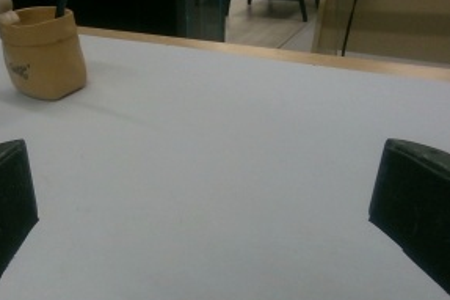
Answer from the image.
Depth estimate for the pencil located at 61,0, please.
=> About 31.5 cm.
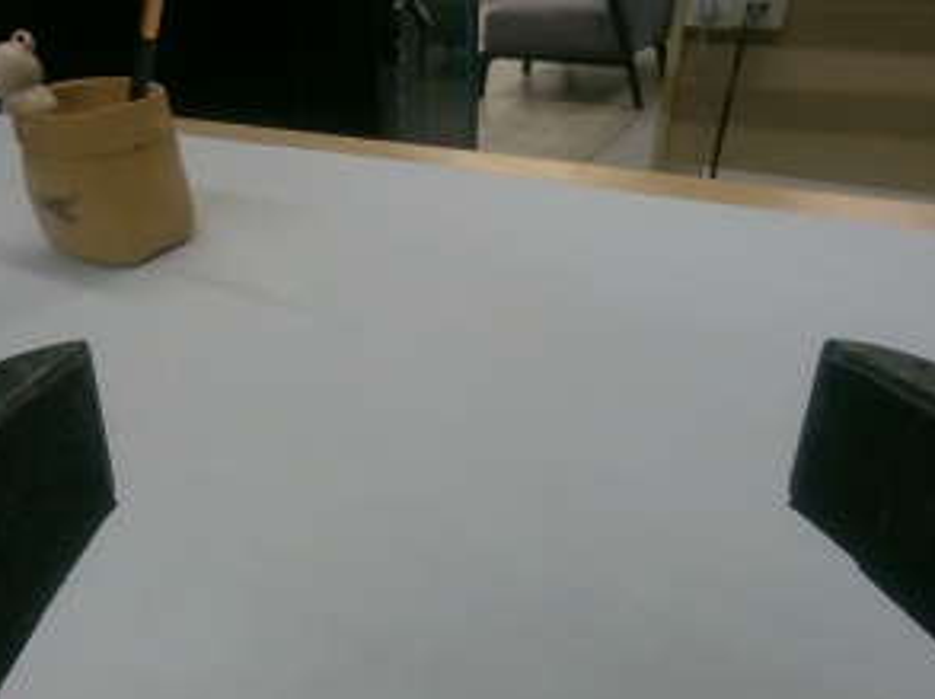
Depth estimate for the tan pot located at 106,186, please.
=> About 33.2 cm.
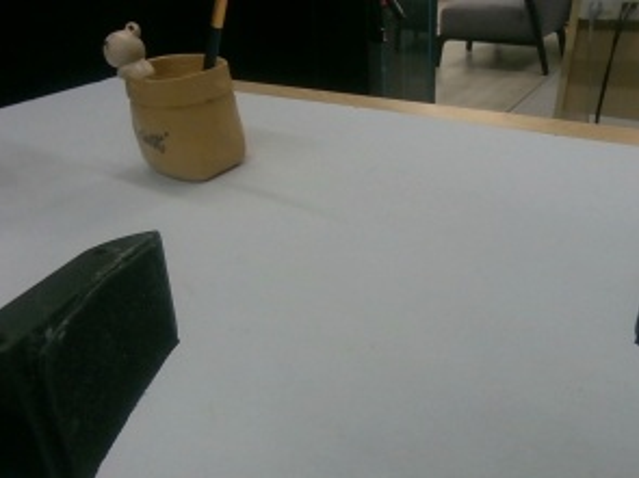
Depth estimate for the small white bear located at 124,48, please.
=> About 32.3 cm.
